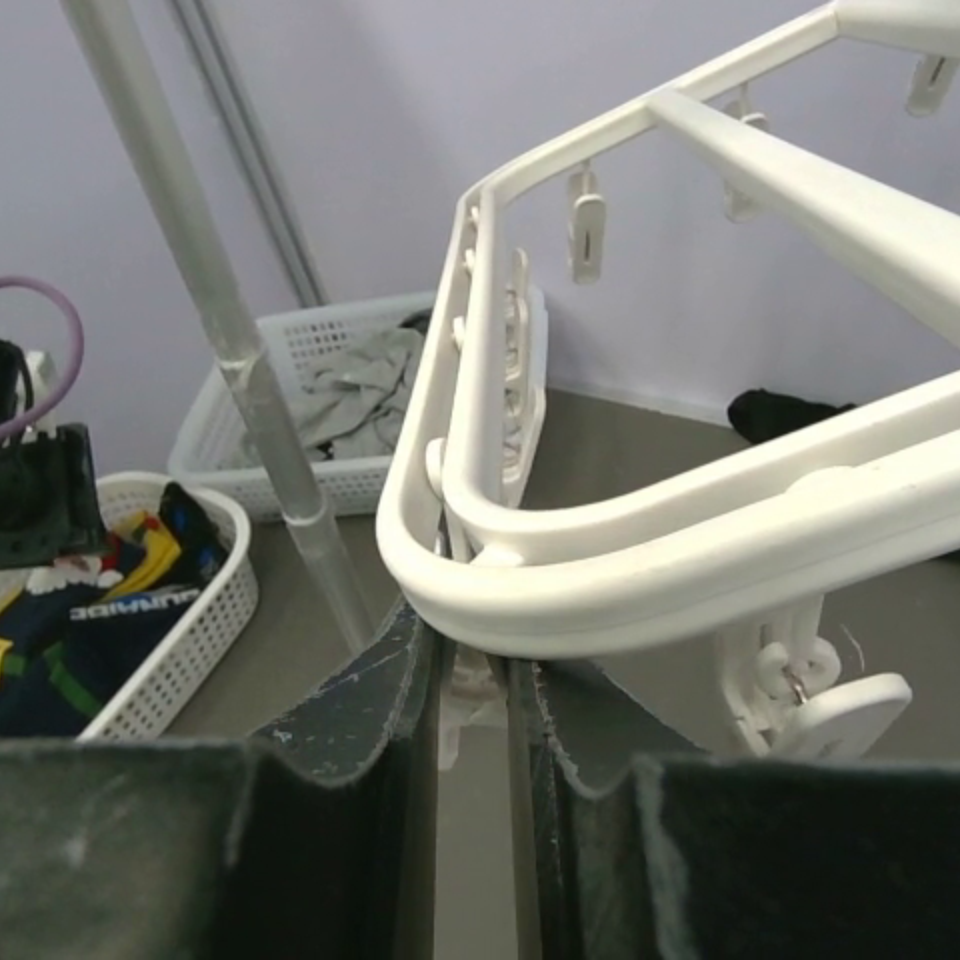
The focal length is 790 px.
If the camera photo were rotated 180 degrees, which side of the grey pole at <107, 29> would the small white clip at <587, 231> appear on: right or left? -> left
Would moving the gripper left in the camera's view bring it closer to the grey pole at <107, 29>? -> yes
Pulling a blind down over this picture from the top, which disappears first: the small white clip at <587, 231> or the grey pole at <107, 29>? -> the grey pole
